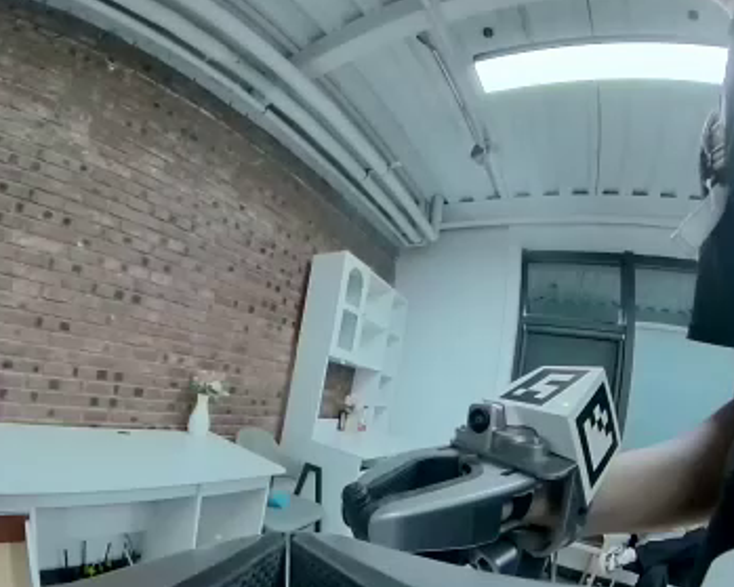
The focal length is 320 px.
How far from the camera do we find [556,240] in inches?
107.22

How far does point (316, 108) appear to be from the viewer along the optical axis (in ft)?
5.476

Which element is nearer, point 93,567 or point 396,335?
point 93,567

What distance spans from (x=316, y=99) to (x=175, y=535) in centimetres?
211.8

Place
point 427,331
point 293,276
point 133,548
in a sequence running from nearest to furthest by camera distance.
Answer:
point 133,548, point 293,276, point 427,331

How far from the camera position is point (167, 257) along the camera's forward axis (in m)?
1.281

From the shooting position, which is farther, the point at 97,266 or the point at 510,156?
the point at 510,156

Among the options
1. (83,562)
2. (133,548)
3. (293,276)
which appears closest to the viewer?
(83,562)

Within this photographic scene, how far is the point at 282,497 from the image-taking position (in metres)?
1.273

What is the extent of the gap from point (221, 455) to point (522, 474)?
3.913ft

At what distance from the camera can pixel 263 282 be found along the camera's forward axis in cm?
178.9

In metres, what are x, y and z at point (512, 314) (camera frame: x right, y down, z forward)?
(1.184, 0.133, 2.637)

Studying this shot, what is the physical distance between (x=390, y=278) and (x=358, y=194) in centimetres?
97.7

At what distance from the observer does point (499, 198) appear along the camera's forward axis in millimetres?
2959

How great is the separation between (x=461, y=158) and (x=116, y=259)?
244.8 cm

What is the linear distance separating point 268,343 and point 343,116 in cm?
137.0

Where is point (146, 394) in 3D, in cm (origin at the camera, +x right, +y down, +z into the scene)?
(-95.9, 40.9, 111.7)

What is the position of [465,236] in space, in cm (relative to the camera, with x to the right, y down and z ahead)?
(89.9, -52.8, 304.5)

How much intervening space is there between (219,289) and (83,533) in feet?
4.323

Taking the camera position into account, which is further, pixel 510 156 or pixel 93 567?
pixel 510 156

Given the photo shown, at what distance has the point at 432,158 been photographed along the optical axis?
8.531ft

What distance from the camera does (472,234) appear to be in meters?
3.026

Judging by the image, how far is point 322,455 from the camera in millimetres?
1566
